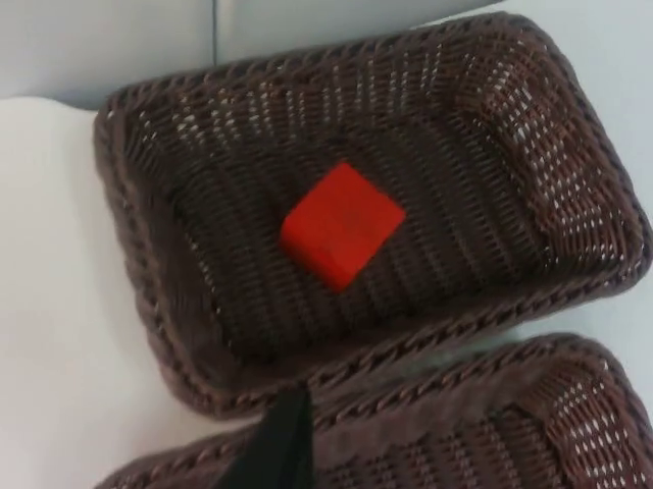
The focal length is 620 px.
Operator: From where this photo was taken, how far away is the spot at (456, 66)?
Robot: Approximately 41.4 cm
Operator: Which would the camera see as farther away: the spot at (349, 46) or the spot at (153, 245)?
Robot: The spot at (349, 46)
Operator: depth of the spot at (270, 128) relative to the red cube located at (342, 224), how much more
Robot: Approximately 5.4 cm
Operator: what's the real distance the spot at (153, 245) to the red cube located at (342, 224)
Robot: Approximately 9.9 cm
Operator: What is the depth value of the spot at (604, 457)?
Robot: Approximately 35.3 cm
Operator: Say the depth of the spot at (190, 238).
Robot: Approximately 38.0 cm
